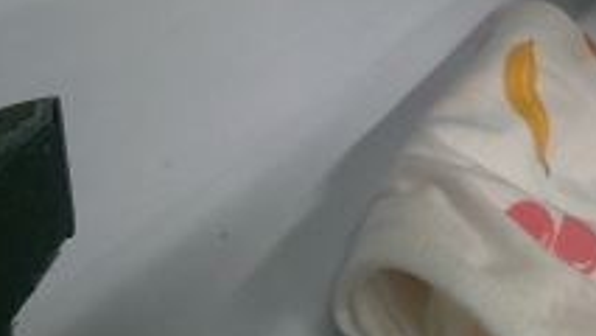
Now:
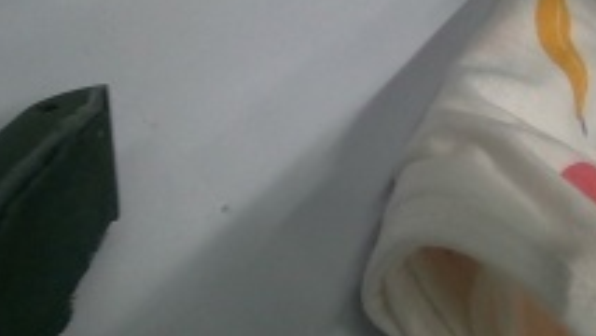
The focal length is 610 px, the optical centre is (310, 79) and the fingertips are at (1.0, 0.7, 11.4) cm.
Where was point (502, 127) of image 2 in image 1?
[456, 170]
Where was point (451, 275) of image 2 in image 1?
[410, 294]
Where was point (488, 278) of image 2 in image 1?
[437, 298]
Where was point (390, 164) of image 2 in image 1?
[367, 200]
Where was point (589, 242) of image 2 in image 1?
[521, 268]
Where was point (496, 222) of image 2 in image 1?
[443, 250]
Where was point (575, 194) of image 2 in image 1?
[515, 229]
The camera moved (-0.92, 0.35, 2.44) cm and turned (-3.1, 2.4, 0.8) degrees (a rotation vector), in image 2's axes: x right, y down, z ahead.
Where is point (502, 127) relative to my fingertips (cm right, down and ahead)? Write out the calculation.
Match in image 1: (456, 170)
Lens distortion: small
With the camera's turn undone = (456, 170) rotated by (3.1, -2.4, -0.8) degrees = (429, 134)
Disparity in x = 429 - 502 = -73 px
Pixels from centre = 429 - 310 = 119 px
Depth = (focal length * move right - pixels from centre * move ahead) / disparity = (610 * (-0.92) - 119 * 2.44) / (-73) = (-561.2 - 290.36) / (-73) = -851.56 / (-73) = 11.7 cm
Right of the camera = (x - centre x) * depth / focal length = (502 - 310) * 11.7 / 610 = 3.7 cm
Down from the camera = (y - centre y) * depth / focal length = (127 - 79) * 11.7 / 610 = 0.9 cm
Offset = (right, down, depth) - fingertips = (3.7, 0.9, 11.7) - (1.0, 0.7, 11.4) = (2.7, 0.2, 0.3) cm
Is that point where the fingertips would close? maybe
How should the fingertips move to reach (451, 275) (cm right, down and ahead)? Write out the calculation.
Match in image 1: (410, 294)
Lens distortion: small
With the camera's turn undone = (410, 294) rotated by (3.1, -2.4, -0.8) degrees = (385, 255)
Disparity in x = 385 - 451 = -66 px
Pixels from centre = 385 - 310 = 75 px
Depth = (focal length * move right - pixels from centre * move ahead) / disparity = (610 * (-0.92) - 75 * 2.44) / (-66) = (-561.2 - 183) / (-66) = -744.2 / (-66) = 11.3 cm
Right of the camera = (x - centre x) * depth / focal length = (451 - 310) * 11.3 / 610 = 2.6 cm
Down from the camera = (y - centre y) * depth / focal length = (275 - 79) * 11.3 / 610 = 3.6 cm
Offset = (right, down, depth) - fingertips = (2.6, 3.6, 11.3) - (1.0, 0.7, 11.4) = (1.6, 2.9, -0.1) cm
Is that point where the fingertips would close? no
